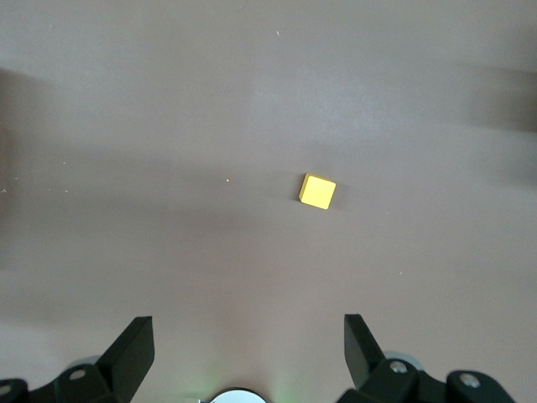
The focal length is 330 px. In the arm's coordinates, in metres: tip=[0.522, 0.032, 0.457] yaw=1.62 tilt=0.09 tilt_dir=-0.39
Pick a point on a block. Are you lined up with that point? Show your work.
Block: pixel (318, 191)
Going straight down, the gripper lands at: (271, 186)
Offset right in the image ≈ 0.084 m
Offset up in the image ≈ -0.004 m
Image right, in the arm's axes = (cos(yaw), sin(yaw)) = (cos(1.62), sin(1.62)) = (-0.049, 0.999)
Image up, in the arm's axes = (-sin(yaw), cos(yaw)) = (-0.999, -0.049)
Move = offset right × image right + offset up × image up = 0.084 × (-0.049, 0.999) + (-0.004) × (-0.999, -0.049) = (0.000, 0.084) m
New position = tip + move = (0.522, 0.032) + (0.000, 0.084) = (0.522, 0.116) m
Length of the move = √(0.000² + 0.084²) = 0.084 m
Lined up (within 0.02 m)? 0.084 ≥ 0.02, so no
